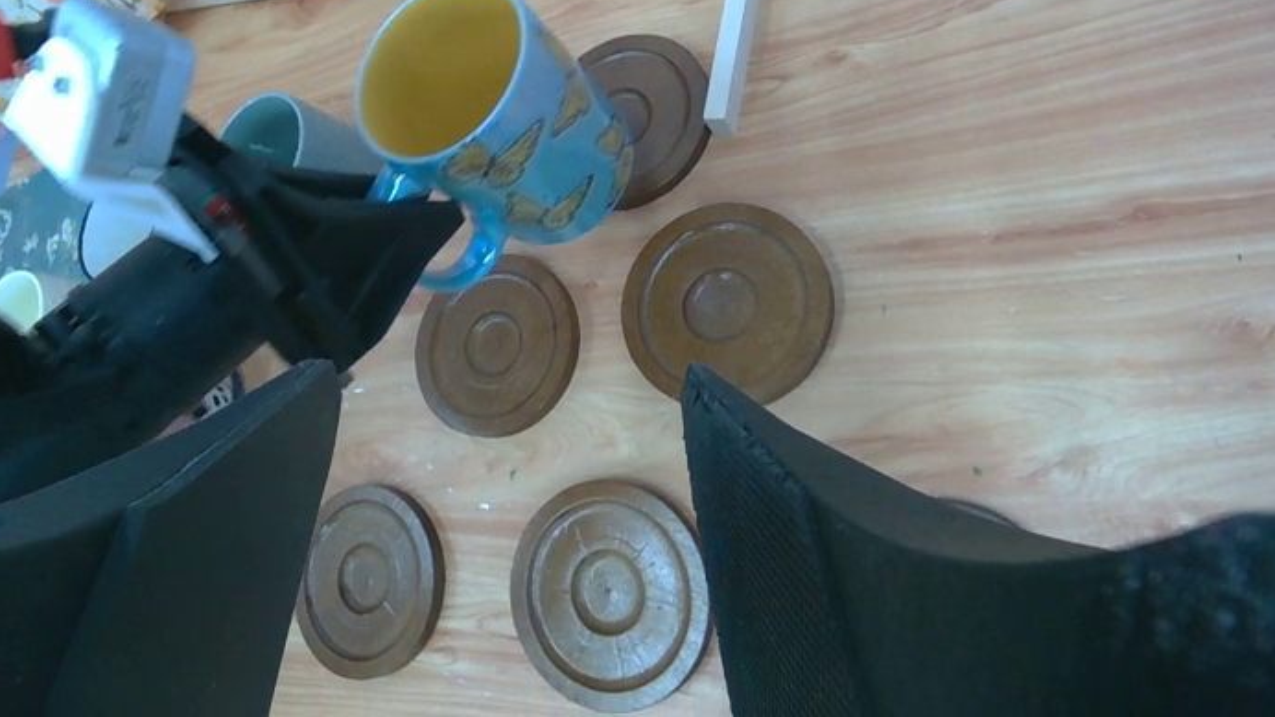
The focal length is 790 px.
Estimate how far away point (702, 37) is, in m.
0.469
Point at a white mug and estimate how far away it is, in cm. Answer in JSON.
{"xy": [26, 293], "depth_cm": 62.1}
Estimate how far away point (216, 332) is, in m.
0.267
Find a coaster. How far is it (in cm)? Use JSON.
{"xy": [726, 297], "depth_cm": 41.0}
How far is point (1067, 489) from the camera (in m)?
0.324
